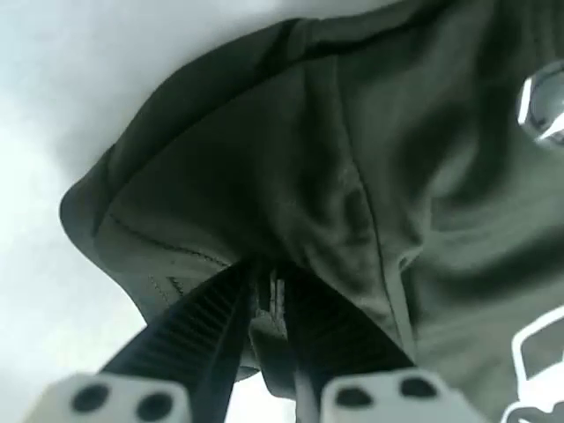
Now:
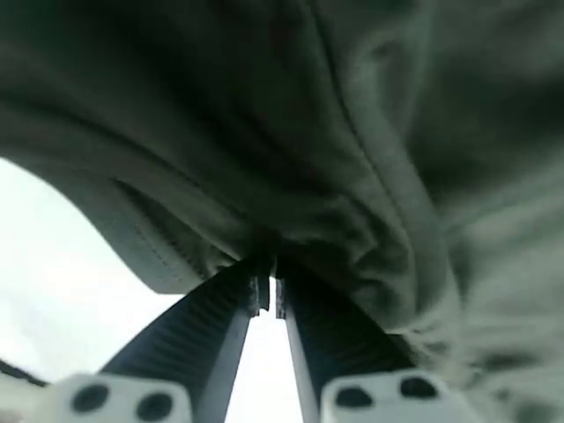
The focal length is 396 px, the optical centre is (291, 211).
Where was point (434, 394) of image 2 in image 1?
on the gripper
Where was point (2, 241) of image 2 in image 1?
[18, 326]
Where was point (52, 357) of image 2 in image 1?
out of view
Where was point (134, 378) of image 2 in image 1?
on the gripper
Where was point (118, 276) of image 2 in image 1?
hidden
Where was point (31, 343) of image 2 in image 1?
out of view
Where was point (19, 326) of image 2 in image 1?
out of view
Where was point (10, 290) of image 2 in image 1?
out of view
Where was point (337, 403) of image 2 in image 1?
on the gripper
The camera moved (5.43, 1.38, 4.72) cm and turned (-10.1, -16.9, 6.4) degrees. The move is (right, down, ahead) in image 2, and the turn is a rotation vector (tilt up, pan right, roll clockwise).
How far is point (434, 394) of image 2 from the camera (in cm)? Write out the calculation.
In image 1: it moves with the camera, so can't triangulate
Depth by eye ≈ 7.4 cm
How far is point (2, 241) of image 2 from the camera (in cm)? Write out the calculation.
In image 1: (18, 326)
Lens distortion: small
Without the rotation = (18, 326) rotated by (10.1, 16.9, -6.4) degrees = (179, 262)
Parallax in x = 179 - 2 = 177 px
Pixels from centre = 179 - 291 = -112 px
Depth = (focal length * move right - pixels from centre * move ahead) / parallax = (396 * 5.43 - (-112) * 4.72) / 177 = (2150.28 - (-528.64)) / 177 = 2678.92 / 177 = 15.1 cm
